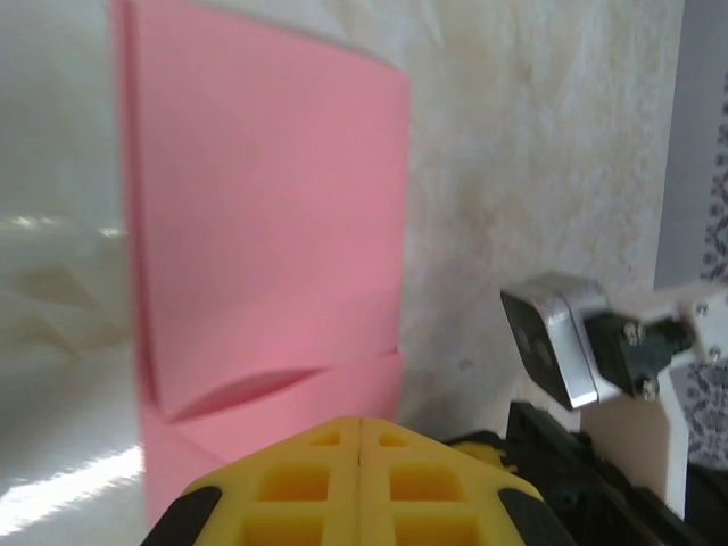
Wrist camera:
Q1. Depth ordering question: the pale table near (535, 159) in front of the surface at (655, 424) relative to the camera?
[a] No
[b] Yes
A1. a

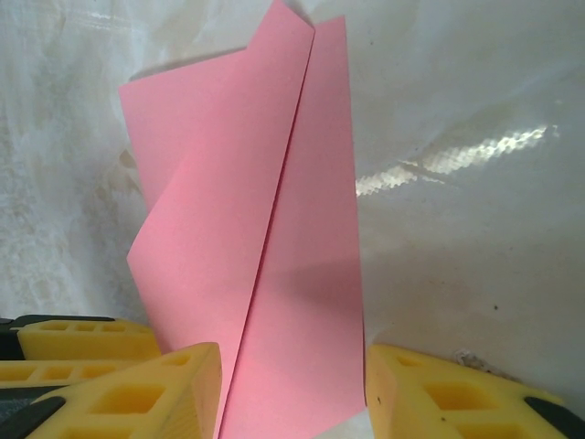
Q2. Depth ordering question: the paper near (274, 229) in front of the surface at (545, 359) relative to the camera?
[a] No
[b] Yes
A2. a

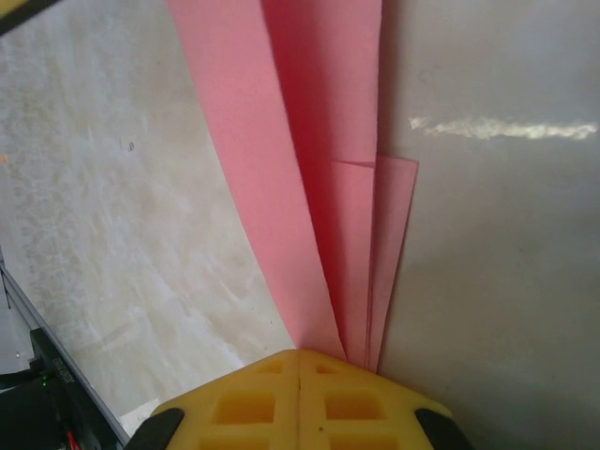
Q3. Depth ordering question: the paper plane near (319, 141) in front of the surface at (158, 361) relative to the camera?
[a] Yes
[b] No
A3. a

